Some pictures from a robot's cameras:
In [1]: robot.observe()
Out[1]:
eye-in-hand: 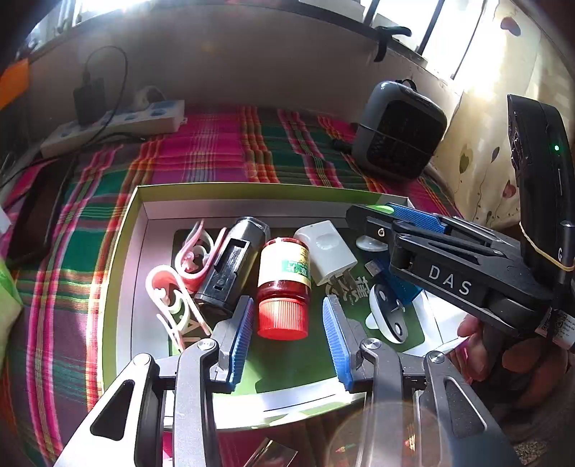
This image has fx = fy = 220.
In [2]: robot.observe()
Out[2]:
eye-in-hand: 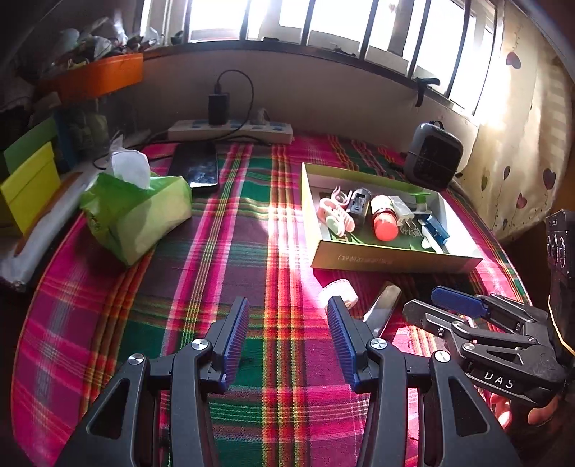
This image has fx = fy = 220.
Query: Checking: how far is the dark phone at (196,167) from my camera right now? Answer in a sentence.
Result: In this image, the depth of the dark phone at (196,167) is roughly 28.1 centimetres.
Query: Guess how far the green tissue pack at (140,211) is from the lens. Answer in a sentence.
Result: The camera is separated from the green tissue pack at (140,211) by 16.0 centimetres.
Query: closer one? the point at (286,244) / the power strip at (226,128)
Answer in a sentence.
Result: Looking at the point at (286,244) and the power strip at (226,128), the camera sits closer to the point at (286,244).
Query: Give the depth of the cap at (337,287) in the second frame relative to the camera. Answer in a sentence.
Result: The cap at (337,287) in the second frame is at a depth of 16.1 centimetres.
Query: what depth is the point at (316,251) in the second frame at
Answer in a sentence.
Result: Looking through the camera, the point at (316,251) in the second frame is about 18.2 centimetres away.
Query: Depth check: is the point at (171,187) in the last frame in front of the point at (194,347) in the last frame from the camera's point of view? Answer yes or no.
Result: no
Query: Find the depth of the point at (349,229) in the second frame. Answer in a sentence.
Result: From where the picture was taken, the point at (349,229) in the second frame is about 23.6 centimetres away.
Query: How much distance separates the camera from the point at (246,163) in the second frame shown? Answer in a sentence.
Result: Seen from the camera, the point at (246,163) in the second frame shown lies at a depth of 32.2 centimetres.
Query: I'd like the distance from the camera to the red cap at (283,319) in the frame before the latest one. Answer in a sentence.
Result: The z-distance from the camera to the red cap at (283,319) in the frame before the latest one is 10.6 centimetres.
